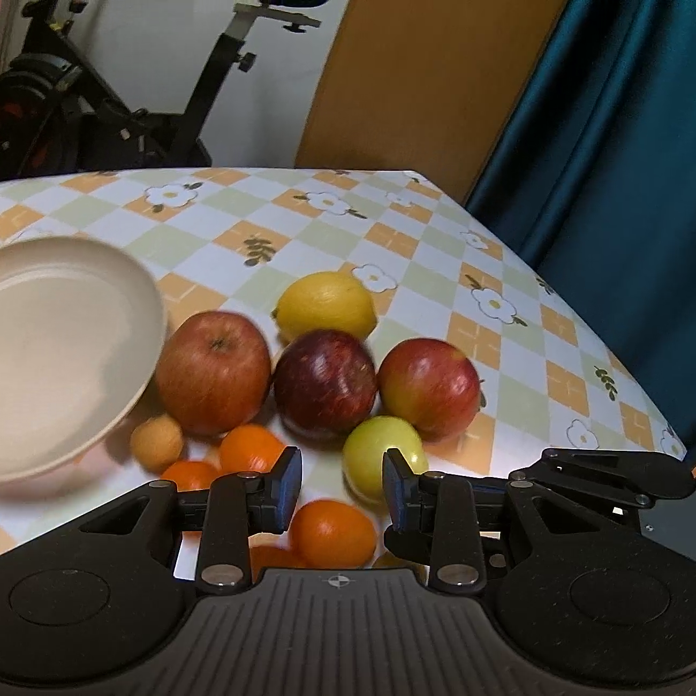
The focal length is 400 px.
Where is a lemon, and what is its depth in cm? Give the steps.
Location: (326, 305)
Edge pixels: (276, 306), (374, 305)
Size in pixels = sqrt((374 - 276)^2 + (306 - 305)^2) = 98 px
True size: about 6.2 cm
Depth = focal length * true size / size in pixels = 400 * 6.2 / 98 = 25.3 cm
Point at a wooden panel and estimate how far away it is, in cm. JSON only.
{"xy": [401, 81], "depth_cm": 50.7}
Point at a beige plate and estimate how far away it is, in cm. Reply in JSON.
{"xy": [53, 375], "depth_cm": 19.2}
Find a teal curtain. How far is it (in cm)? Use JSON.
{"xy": [642, 161], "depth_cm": 37.3}
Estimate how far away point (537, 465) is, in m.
0.179
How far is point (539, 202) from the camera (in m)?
0.595
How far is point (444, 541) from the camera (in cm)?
7.0
